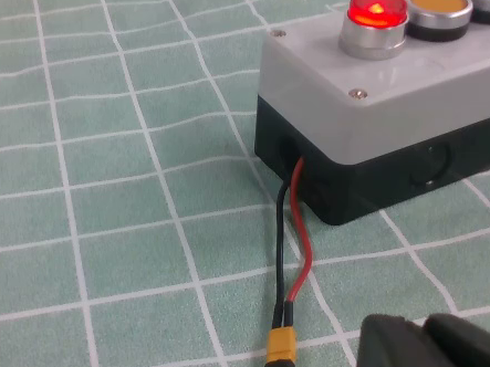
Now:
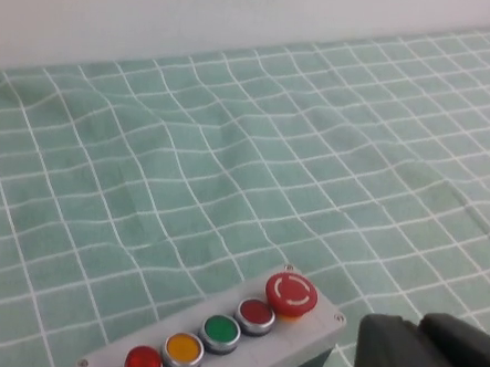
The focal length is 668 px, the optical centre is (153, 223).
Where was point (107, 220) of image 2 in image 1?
out of view
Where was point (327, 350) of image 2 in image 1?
out of view
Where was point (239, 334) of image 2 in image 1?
out of view
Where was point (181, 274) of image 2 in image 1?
hidden
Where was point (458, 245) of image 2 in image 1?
out of view
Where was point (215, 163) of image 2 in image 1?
out of view
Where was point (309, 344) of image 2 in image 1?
out of view
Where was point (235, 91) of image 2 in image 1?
out of view
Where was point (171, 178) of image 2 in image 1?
out of view
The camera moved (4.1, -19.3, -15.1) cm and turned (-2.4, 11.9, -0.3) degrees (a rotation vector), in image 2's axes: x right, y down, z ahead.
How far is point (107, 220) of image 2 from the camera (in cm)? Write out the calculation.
Same point in image 1: out of view, so can't triangulate
Estimated depth ≈ 64.0 cm
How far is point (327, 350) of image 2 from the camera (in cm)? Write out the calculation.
Same point in image 1: out of view, so can't triangulate
Estimated depth ≈ 52.4 cm
